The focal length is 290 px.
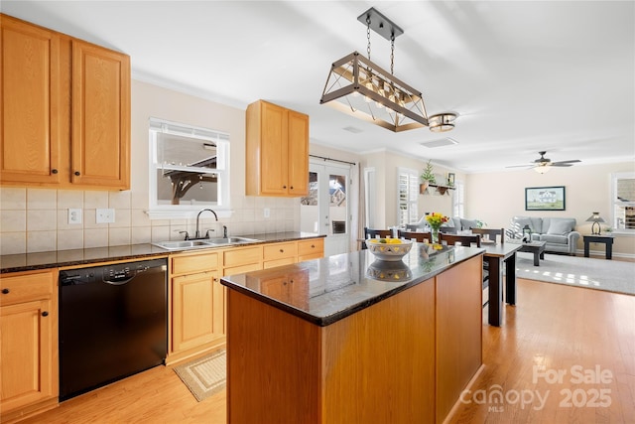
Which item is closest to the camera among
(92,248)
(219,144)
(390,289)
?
(390,289)

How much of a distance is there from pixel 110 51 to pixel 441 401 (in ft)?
10.7

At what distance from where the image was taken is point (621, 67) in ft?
8.16

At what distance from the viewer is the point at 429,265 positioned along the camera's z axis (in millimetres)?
1611

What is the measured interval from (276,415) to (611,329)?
3695 mm

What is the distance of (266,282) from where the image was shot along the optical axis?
1278mm

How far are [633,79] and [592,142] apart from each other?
10.9 ft

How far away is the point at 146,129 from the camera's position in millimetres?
2688

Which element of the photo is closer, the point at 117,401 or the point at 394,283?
the point at 394,283

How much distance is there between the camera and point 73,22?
1.93 m

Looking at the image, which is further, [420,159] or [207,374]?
[420,159]

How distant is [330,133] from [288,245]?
2.23m

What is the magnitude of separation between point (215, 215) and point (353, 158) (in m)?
3.50

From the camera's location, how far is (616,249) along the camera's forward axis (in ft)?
23.8

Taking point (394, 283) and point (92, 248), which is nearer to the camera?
point (394, 283)

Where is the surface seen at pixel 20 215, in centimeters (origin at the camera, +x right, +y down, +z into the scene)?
(-210, 3, 206)

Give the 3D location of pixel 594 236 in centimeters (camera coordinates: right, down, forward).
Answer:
(653, 58, 687)

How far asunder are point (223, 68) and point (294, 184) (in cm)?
150

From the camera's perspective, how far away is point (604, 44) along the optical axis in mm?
2141

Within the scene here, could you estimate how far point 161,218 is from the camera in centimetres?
274

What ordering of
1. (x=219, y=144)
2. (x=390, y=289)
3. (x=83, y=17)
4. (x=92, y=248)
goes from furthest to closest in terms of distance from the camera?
(x=219, y=144), (x=92, y=248), (x=83, y=17), (x=390, y=289)

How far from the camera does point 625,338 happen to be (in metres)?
2.77

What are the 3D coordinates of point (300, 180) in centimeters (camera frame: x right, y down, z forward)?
(-22, -40, 366)
